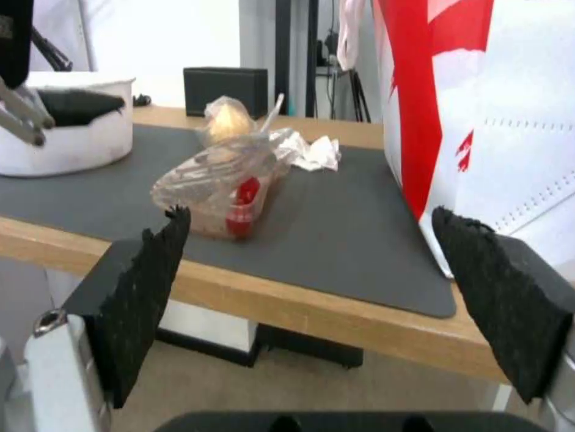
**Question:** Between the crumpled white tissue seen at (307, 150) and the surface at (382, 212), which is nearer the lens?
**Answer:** The surface at (382, 212)

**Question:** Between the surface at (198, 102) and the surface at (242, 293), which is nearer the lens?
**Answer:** The surface at (242, 293)

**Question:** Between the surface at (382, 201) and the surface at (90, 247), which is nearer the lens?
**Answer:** The surface at (90, 247)

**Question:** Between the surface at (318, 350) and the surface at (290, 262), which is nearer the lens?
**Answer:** The surface at (290, 262)

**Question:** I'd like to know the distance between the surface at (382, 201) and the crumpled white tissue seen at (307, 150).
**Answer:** 14.5 cm

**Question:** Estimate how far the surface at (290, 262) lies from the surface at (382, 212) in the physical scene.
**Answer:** 14.1 cm

